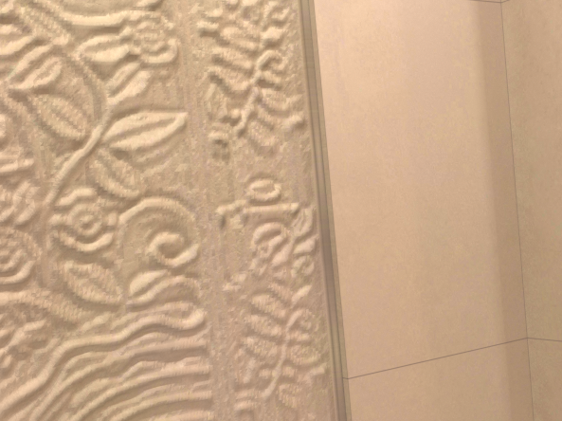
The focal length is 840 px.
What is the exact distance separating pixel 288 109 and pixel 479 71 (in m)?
0.41

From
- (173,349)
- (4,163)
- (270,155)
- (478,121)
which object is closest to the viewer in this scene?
(4,163)

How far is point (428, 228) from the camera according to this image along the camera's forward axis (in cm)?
147

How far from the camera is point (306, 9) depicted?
4.53 feet

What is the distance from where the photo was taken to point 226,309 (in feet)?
4.24

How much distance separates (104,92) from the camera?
1.22 meters

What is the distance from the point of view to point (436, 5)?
150 cm

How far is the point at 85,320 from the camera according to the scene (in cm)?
119

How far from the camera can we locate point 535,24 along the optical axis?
1.51 metres

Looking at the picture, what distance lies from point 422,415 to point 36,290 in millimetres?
688

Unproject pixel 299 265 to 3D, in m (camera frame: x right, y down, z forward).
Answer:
(0.03, 0.09, 1.36)

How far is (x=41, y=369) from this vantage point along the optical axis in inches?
45.4

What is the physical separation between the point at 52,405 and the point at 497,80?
0.97 metres

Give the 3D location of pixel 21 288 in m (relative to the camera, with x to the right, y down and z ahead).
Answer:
(-0.35, 0.11, 1.15)

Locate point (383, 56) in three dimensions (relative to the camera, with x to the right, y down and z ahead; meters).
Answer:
(0.17, -0.26, 1.44)

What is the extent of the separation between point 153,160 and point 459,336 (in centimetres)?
64

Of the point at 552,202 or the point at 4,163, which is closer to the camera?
the point at 4,163

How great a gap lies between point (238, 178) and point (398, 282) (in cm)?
34

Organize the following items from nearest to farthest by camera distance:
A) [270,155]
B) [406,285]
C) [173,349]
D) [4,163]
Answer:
[4,163], [173,349], [270,155], [406,285]

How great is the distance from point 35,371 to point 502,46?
101 centimetres

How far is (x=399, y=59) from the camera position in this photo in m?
1.45

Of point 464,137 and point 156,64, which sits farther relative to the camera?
point 464,137

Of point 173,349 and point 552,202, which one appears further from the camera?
point 552,202
